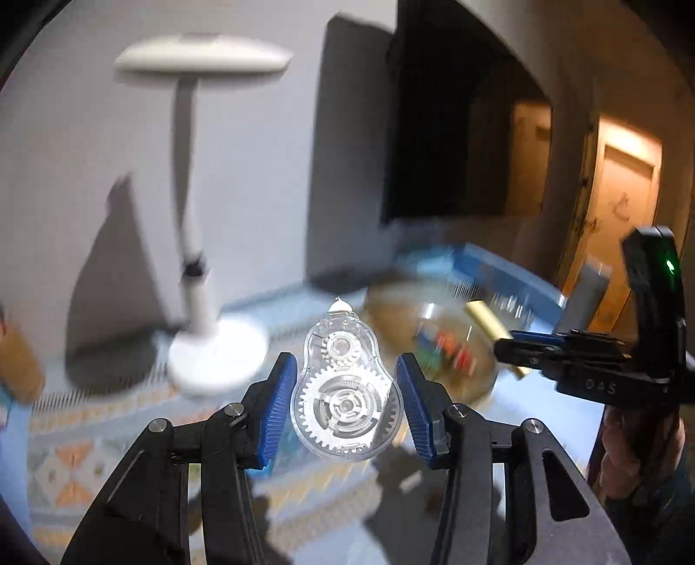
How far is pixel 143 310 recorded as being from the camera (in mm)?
352

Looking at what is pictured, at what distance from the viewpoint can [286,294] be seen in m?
0.502

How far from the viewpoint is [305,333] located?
0.428 metres

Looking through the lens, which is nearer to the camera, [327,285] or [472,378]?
[472,378]

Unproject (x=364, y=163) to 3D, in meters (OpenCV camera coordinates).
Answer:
(0.038, -0.242, 0.470)

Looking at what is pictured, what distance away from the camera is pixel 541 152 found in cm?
71.5

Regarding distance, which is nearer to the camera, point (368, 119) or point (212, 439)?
point (212, 439)

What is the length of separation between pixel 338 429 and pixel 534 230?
1604 mm

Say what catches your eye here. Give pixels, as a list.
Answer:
- patterned tablecloth (65, 470)

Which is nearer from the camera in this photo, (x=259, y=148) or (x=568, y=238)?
(x=259, y=148)

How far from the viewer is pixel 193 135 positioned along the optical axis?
0.779ft

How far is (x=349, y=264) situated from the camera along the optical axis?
1.866 ft

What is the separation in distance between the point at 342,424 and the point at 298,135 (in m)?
0.416

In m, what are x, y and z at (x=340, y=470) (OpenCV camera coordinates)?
(-0.004, 0.190, 0.235)

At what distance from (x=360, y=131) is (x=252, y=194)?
231 millimetres

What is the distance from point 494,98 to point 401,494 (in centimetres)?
76.8

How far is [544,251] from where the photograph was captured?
1.551 metres

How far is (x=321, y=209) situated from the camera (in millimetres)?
469
